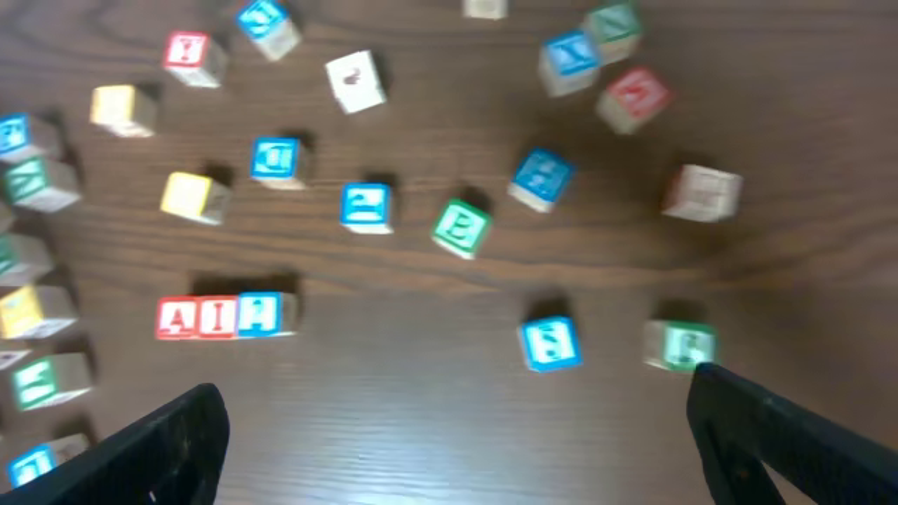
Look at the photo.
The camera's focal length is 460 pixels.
Q: How wide is the blue block at (575,61), so I know how far to open the claw? I need it in cm. Answer in JSON.
A: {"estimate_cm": 3.2}
Q: Width across the green block at (463,223), please. I need it in cm. Answer in JSON.
A: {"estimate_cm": 3.4}
Q: Do you know how wide the blue-edged block at (550,344) is? I need it in cm. Answer in JSON.
A: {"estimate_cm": 3.3}
